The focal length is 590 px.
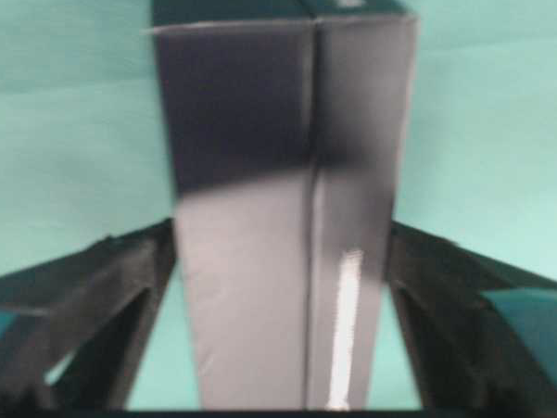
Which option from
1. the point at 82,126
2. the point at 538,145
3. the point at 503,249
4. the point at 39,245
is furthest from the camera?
the point at 503,249

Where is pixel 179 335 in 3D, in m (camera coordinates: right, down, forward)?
(-0.047, 0.060, 0.279)

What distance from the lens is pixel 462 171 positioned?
0.871ft

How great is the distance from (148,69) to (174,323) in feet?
0.405

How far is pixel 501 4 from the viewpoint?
22.1 cm

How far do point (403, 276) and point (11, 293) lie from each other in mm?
86

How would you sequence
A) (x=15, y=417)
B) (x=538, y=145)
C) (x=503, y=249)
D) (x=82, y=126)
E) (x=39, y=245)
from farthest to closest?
(x=503, y=249) → (x=538, y=145) → (x=39, y=245) → (x=82, y=126) → (x=15, y=417)

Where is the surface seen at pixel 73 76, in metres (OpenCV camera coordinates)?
(-0.069, -0.045, 0.197)

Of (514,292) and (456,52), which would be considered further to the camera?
(456,52)

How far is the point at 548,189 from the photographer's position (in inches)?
11.29

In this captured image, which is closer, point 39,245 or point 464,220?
point 39,245

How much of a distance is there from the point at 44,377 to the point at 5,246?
0.148 m

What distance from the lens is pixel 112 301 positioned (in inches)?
5.14

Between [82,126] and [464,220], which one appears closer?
[82,126]

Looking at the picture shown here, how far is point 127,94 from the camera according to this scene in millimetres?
205

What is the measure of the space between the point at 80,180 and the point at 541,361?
175mm

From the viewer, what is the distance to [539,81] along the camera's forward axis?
0.247 meters

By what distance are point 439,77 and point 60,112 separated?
0.470 ft

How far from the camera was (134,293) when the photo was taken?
0.142m

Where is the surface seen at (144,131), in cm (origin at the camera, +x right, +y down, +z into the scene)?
(-4.9, -2.9, 21.5)

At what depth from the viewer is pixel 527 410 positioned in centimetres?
9.0

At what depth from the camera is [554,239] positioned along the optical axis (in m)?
0.309

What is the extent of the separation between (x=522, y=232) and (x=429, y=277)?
0.197m
